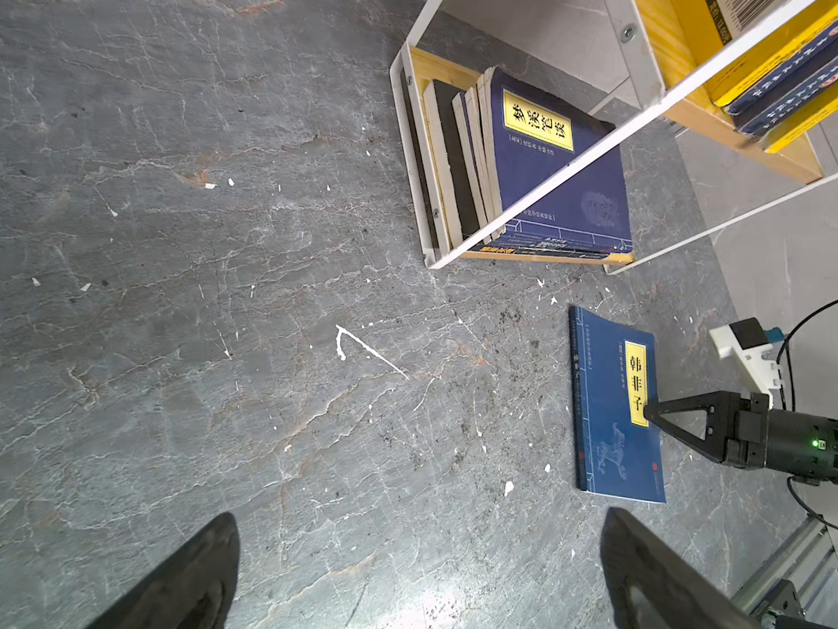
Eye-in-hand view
1. Suppose the gripper grabbed at its current spot and missed the navy book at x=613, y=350; from the camera's view, was the navy book to the right or left of the miss?
A. left
B. right
B
2. Suppose the navy book were carried across to the other side of the gripper. Would the gripper then be to the right of it, as the camera sees it?
A. yes
B. no
A
